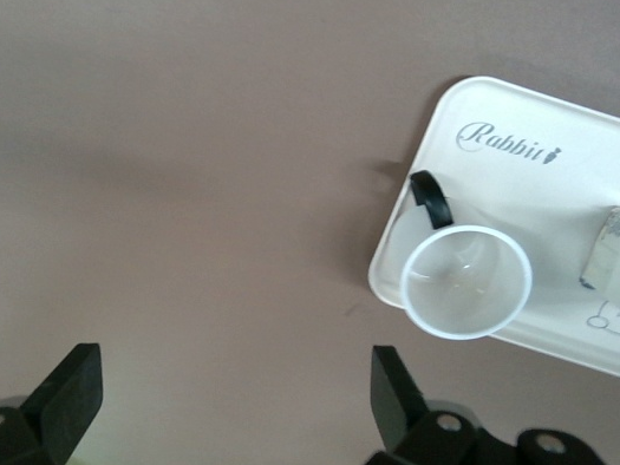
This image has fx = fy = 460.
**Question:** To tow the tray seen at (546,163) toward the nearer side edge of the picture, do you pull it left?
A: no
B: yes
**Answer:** A

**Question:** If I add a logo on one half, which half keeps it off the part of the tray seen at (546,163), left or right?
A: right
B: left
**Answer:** B

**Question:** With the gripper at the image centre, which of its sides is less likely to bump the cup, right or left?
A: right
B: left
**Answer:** B

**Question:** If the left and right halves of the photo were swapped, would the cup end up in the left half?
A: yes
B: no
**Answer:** A

